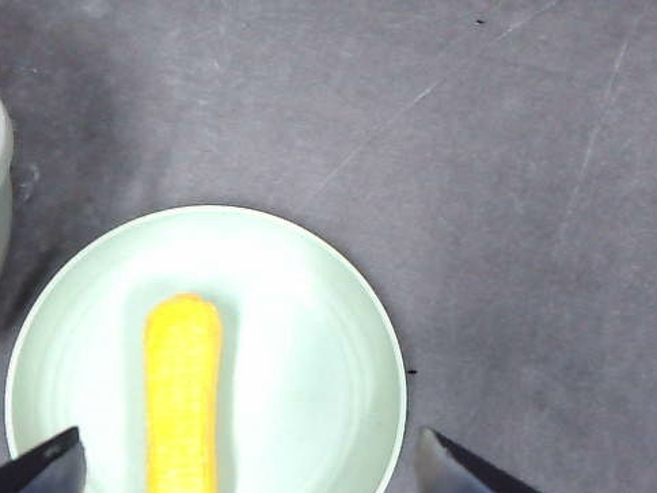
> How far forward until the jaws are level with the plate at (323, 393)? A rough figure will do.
That'd be 18 cm.
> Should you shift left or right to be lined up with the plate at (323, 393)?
Confirmed: right.
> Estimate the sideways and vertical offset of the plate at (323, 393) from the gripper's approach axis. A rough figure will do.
It's 4 cm to the right and 8 cm down in the gripper's frame.
